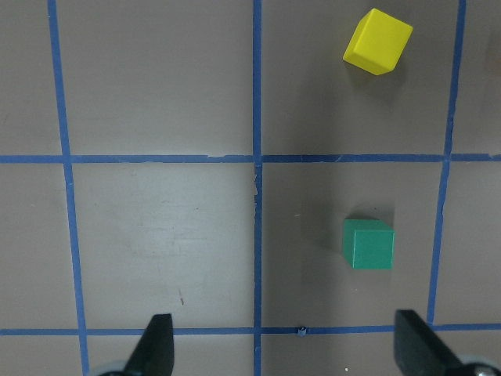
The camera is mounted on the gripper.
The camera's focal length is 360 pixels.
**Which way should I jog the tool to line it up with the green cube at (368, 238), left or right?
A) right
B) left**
A) right

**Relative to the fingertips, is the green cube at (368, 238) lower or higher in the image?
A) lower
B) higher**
B) higher

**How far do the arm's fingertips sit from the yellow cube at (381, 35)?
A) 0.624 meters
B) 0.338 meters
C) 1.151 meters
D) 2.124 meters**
B) 0.338 meters

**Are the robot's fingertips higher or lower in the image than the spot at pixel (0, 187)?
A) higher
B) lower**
B) lower

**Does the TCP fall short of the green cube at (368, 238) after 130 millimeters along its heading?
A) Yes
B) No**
A) Yes

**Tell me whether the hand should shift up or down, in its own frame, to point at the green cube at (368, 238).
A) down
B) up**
A) down

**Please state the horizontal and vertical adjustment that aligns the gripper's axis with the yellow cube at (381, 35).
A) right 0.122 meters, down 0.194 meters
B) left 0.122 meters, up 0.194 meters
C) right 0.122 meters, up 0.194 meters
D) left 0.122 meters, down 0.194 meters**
C) right 0.122 meters, up 0.194 meters

